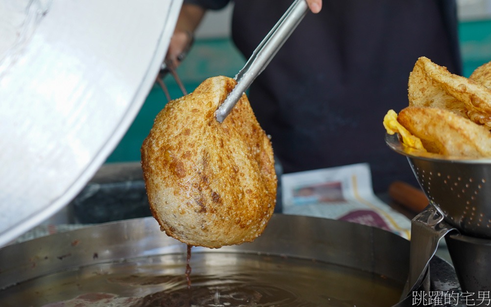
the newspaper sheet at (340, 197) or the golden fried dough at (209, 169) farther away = The newspaper sheet.
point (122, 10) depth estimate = 55.5 cm.
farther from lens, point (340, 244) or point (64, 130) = Point (340, 244).
